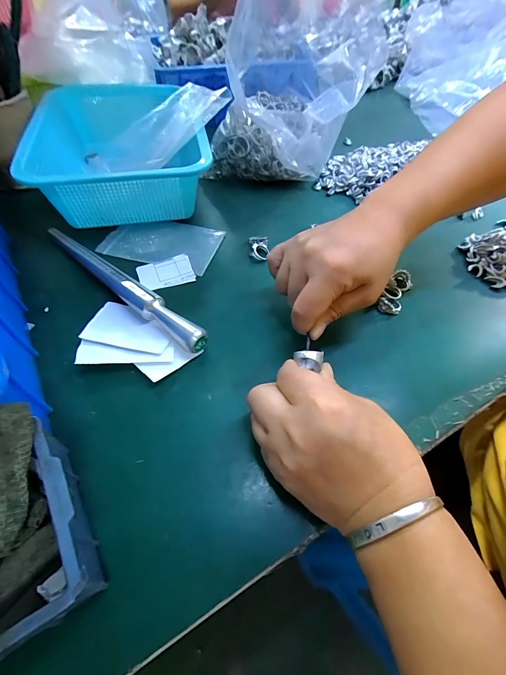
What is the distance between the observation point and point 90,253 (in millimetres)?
323

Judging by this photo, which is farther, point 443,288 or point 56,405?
point 443,288

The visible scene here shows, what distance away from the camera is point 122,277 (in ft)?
0.967

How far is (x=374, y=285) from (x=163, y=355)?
17.5cm

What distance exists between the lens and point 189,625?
16.4cm

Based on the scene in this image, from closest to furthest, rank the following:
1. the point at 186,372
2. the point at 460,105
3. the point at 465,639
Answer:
the point at 465,639 → the point at 186,372 → the point at 460,105

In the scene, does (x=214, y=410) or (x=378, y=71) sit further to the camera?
(x=378, y=71)

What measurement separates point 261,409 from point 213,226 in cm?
25.9

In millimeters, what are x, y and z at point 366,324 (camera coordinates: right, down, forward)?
(106, -12, 292)

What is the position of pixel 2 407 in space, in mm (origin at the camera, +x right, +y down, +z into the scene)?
(-125, 35, 155)

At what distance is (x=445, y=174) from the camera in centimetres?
23.7

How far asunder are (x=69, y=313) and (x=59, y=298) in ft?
0.074

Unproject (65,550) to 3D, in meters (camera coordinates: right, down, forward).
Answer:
(-0.083, 0.095, 0.138)

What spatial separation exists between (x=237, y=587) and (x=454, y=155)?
33.0cm

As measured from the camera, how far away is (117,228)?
1.188ft

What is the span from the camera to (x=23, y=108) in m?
0.359

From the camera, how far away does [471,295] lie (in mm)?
321

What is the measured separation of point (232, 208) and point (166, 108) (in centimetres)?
17.7

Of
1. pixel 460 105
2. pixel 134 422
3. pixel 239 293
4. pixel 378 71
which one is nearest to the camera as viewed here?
pixel 134 422

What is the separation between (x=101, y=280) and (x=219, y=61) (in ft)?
1.441

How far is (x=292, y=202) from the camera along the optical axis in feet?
1.389

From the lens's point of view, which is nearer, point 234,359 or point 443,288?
point 234,359

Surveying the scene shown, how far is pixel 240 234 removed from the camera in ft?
1.216
